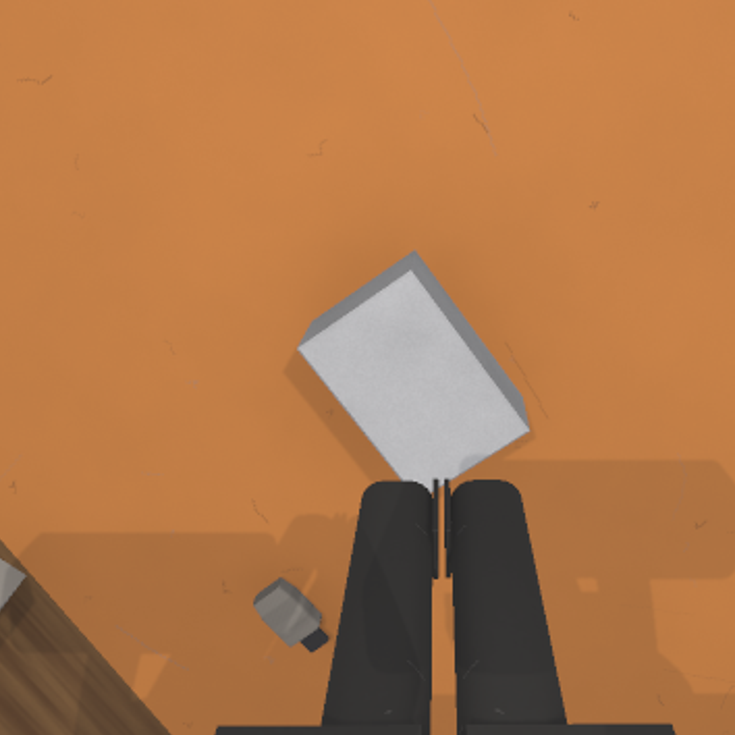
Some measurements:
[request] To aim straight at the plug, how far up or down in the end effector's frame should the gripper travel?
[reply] Down 8.6 cm
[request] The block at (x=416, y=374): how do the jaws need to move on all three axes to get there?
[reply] Left 0.6 cm, up 0.3 cm and forward 6.0 cm
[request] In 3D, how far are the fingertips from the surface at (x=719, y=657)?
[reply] 16.4 cm
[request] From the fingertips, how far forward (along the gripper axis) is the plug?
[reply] 8.0 cm
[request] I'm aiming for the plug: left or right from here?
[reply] Left
